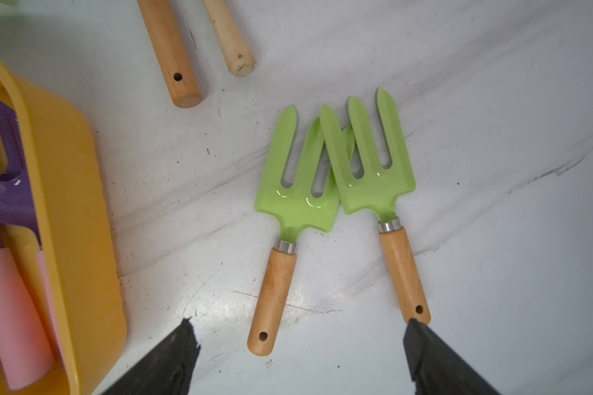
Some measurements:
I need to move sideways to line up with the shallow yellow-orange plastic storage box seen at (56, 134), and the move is 0.151 m to the left.
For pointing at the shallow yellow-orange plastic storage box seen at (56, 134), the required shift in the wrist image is up.
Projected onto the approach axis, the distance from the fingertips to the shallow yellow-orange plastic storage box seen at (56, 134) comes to 0.080 m.
